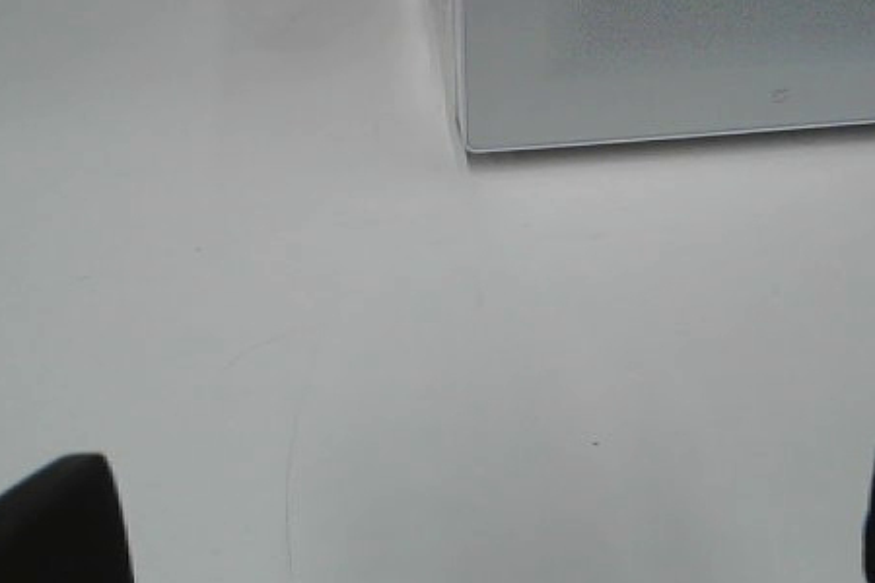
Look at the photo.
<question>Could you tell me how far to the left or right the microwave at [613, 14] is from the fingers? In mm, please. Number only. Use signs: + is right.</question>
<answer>+63</answer>
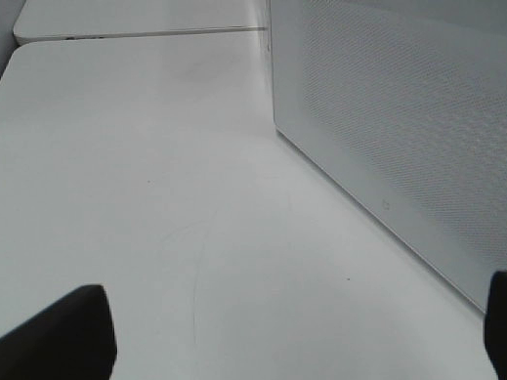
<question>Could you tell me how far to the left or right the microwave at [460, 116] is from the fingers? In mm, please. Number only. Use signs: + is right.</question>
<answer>+110</answer>
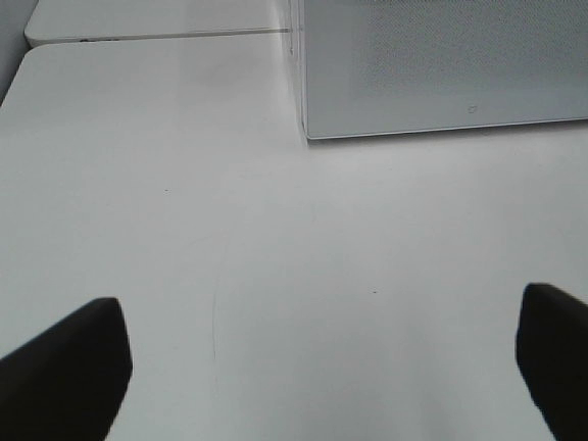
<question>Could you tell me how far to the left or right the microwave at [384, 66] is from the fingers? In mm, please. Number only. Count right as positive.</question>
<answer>+63</answer>
